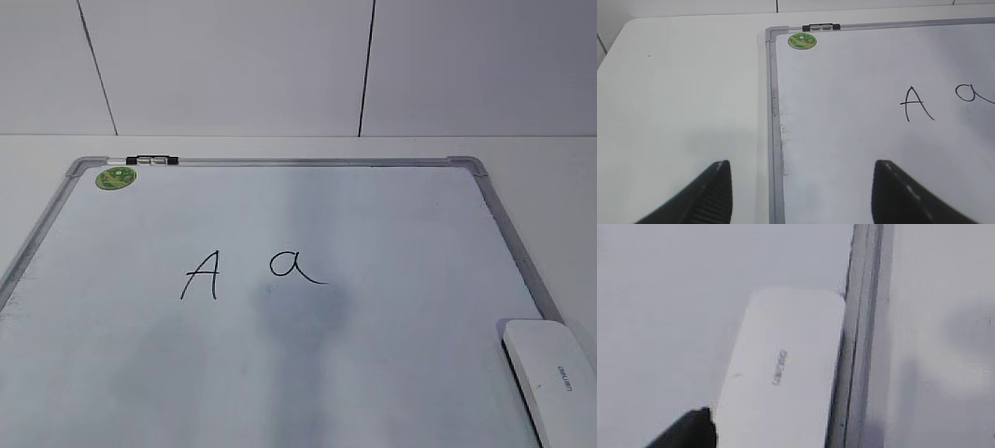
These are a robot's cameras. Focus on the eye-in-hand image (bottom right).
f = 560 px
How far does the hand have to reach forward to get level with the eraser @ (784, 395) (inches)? 6.4 inches
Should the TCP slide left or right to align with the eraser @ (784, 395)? Left
